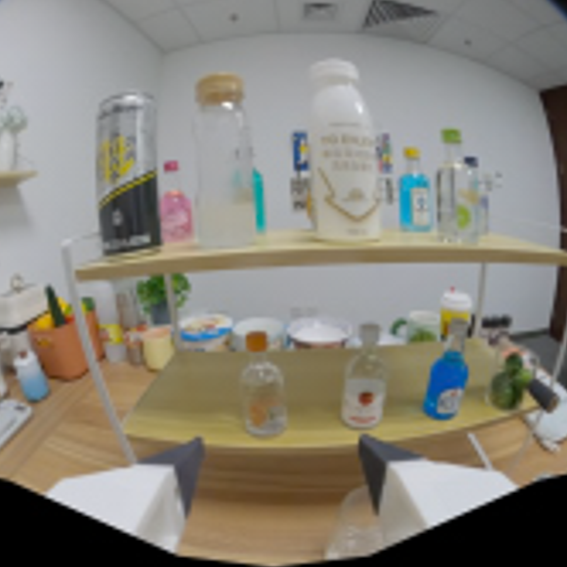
Tell me the distance from the camera to point <305, 541>. Report lengths in mm. No need to be exact. Answer in JSON. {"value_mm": 250}
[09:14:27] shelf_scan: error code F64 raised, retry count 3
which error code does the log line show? F64
Relative to the camera, is the spot at <59, 346> farther off than the tall white bottle at <343, 151>? Answer in JSON. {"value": true}
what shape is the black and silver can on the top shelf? a tall cylinder
distance camera the blue bottle at <445, 380>
Report lengths in mm. No need to be exact. Answer in JSON. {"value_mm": 233}
Identify whichever of the spot at <367, 394> and the two-level wooden shelf at <319, 254> lies farther from the camera. Answer in JSON. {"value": "spot at <367, 394>"}
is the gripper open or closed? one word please open
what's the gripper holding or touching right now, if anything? it isn't holding anything.
